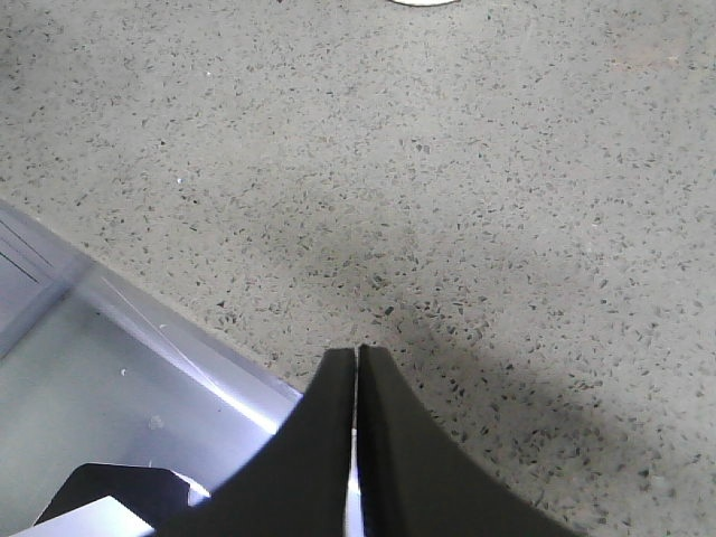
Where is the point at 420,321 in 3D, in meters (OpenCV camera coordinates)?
(0.025, 0.025, 0.209)

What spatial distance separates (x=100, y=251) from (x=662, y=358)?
8.77 inches

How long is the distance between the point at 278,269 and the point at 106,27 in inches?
7.12

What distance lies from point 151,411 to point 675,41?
95.8cm

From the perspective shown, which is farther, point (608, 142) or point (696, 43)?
point (696, 43)

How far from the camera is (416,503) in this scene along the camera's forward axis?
0.06 meters

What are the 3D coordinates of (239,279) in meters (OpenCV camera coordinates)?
(-0.046, 0.010, 0.223)

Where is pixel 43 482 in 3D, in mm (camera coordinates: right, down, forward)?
(-527, 385, 941)

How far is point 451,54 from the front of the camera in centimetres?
27.8

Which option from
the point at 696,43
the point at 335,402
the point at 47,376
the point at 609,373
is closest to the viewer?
the point at 335,402

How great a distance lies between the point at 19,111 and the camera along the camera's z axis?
274 millimetres

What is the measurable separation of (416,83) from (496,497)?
0.769 feet

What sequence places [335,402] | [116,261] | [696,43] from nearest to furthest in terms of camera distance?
[335,402] → [116,261] → [696,43]

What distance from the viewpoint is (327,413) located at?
85 millimetres

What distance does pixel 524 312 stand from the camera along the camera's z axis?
20.8 cm

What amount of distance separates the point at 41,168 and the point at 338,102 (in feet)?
0.46

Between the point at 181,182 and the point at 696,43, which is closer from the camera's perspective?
the point at 181,182

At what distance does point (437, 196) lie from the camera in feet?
0.78

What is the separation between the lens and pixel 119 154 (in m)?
0.26

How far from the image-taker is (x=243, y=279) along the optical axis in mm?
223

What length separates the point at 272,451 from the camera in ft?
0.25

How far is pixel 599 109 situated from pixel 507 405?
5.80 inches

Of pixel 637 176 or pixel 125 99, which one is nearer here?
pixel 637 176
